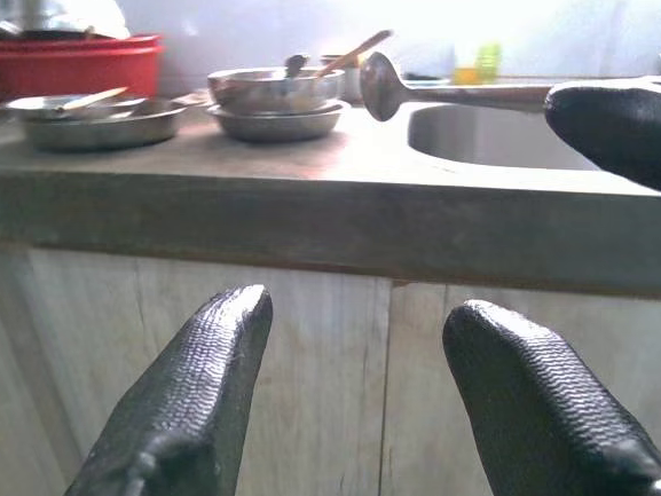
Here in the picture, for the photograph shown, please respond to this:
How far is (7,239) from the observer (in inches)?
18.23

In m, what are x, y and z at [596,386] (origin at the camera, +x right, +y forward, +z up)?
(0.038, 0.066, -0.020)

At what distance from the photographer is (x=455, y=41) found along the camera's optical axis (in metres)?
0.77

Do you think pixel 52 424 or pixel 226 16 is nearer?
pixel 52 424

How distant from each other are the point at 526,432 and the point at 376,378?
0.42 m

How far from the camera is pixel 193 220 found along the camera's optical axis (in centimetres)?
40.7

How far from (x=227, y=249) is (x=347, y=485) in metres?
0.34

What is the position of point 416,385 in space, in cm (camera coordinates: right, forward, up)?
(8.6, 46.7, -13.9)

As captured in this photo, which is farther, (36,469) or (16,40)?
(16,40)

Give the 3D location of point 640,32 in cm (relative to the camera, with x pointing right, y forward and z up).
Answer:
(50.6, 75.9, 35.1)

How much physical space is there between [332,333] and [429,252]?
138 mm

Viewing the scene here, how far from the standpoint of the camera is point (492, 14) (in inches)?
30.73

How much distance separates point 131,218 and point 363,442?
0.34 meters

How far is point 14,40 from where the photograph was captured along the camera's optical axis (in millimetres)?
672

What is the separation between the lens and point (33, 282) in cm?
50.6

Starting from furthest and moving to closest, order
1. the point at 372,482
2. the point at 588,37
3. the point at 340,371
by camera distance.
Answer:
the point at 588,37 > the point at 372,482 > the point at 340,371

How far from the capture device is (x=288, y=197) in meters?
0.38

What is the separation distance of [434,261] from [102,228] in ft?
1.00

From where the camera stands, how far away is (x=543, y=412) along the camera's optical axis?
0.07 metres

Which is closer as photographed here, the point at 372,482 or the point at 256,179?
the point at 256,179

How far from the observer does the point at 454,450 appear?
0.50 m

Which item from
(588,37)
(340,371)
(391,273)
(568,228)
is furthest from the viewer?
(588,37)

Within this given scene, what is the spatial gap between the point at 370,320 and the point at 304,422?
16.6 centimetres
